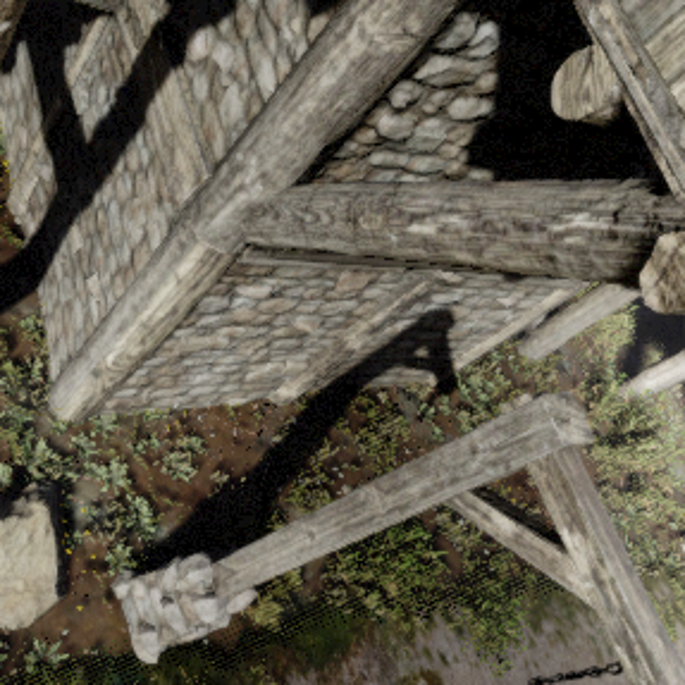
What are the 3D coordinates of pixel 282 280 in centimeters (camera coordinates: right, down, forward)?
(-56, -54, 665)

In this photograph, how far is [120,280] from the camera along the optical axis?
6600 millimetres

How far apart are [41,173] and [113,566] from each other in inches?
164

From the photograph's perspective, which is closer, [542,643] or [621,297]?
[542,643]

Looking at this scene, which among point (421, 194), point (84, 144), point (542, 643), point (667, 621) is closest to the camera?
point (421, 194)

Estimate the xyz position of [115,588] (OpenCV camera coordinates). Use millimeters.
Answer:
(-2184, 2348, 7032)

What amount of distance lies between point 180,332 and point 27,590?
2.69 meters

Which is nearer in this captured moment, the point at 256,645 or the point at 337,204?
the point at 337,204

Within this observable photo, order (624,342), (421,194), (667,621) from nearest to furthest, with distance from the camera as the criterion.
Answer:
(421,194) < (667,621) < (624,342)

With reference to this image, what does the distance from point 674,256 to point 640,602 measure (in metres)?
1.80

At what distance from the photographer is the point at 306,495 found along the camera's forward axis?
8766mm

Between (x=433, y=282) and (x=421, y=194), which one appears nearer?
(x=421, y=194)

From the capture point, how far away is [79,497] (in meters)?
7.36

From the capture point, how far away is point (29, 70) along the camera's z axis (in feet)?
27.2

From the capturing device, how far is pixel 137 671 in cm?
687

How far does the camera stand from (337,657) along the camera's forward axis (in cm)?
792

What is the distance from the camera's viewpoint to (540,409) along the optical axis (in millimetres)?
4114

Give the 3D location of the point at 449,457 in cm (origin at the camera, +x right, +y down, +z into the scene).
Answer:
(59, 66, 454)

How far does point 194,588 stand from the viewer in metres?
6.39

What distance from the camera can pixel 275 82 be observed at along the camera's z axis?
201 inches

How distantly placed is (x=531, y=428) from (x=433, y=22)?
7.50 feet

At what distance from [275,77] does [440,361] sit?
18.5 ft

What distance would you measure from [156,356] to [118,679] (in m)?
2.94
